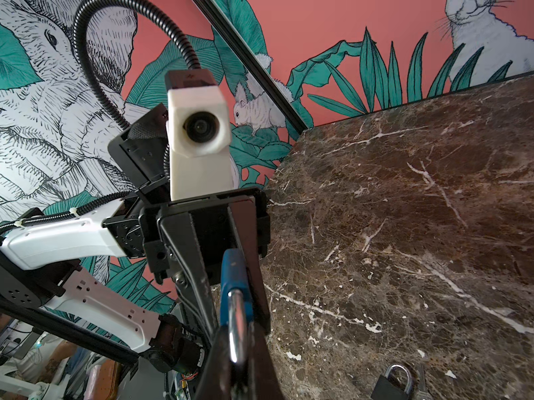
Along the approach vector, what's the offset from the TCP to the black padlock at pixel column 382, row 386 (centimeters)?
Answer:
About 8.2 cm
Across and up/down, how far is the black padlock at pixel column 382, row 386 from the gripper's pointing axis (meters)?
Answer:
Right: 0.174 m, then down: 0.206 m
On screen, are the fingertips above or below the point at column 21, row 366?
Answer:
Above
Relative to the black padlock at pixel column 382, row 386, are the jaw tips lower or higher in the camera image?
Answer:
Higher
